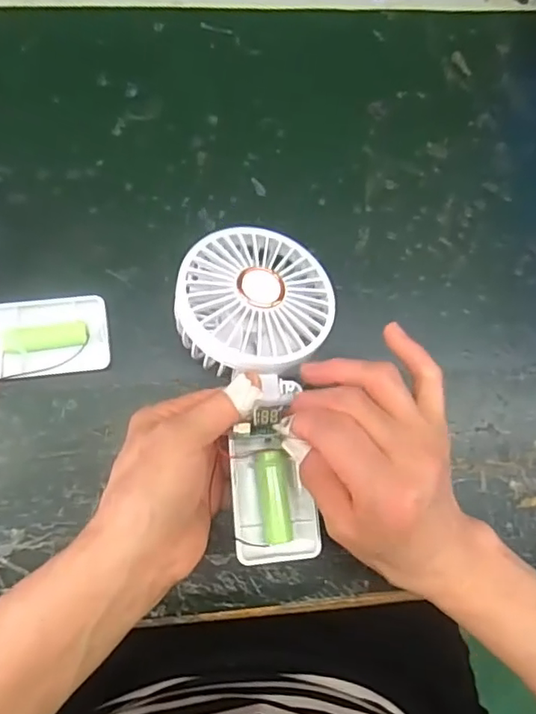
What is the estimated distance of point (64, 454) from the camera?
33.4 centimetres

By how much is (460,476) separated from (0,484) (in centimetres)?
28.6

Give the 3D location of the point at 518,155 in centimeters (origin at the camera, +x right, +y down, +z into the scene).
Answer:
(17.6, -14.1, 40.3)

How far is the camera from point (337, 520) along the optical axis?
262 mm

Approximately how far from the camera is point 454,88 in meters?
0.41

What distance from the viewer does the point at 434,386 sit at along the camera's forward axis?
27.7 centimetres

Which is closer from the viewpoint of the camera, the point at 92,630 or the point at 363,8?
the point at 92,630

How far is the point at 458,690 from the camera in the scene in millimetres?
419

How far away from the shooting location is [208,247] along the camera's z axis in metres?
0.31

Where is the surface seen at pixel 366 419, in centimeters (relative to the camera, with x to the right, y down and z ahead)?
(4.5, 2.9, 25.5)

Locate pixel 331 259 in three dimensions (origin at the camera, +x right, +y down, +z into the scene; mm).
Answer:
(42, -63, 371)

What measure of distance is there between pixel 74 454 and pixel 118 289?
0.344ft

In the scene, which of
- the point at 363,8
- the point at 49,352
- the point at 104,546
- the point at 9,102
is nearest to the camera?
the point at 104,546

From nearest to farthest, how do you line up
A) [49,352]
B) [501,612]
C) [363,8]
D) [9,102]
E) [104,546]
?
[104,546], [501,612], [49,352], [9,102], [363,8]

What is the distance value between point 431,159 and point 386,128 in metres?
0.04

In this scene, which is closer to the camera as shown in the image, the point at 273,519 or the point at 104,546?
the point at 104,546

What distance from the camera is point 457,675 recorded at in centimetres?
42.3

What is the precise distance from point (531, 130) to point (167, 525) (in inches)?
14.54

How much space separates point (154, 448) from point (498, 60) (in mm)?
372

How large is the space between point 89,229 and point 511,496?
1.051 ft

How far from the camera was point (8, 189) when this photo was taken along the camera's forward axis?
0.36 metres

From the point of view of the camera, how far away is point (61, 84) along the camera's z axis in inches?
14.63
